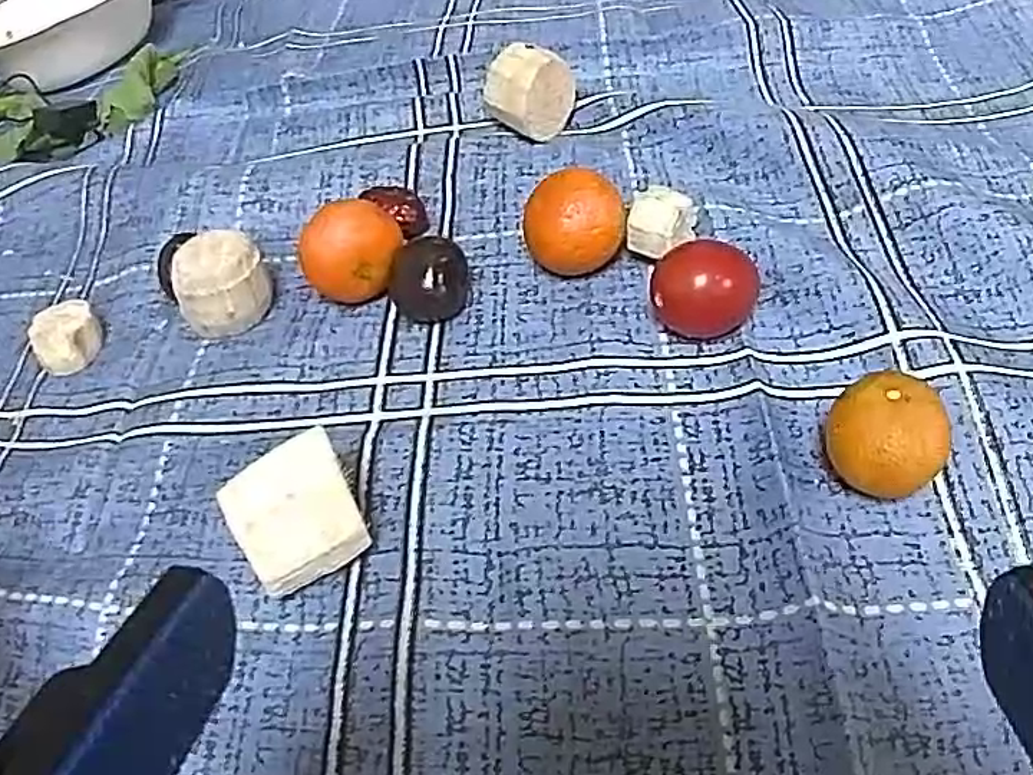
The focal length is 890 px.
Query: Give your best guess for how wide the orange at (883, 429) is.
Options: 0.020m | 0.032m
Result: 0.032m
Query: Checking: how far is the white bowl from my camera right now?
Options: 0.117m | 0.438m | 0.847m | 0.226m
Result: 0.438m
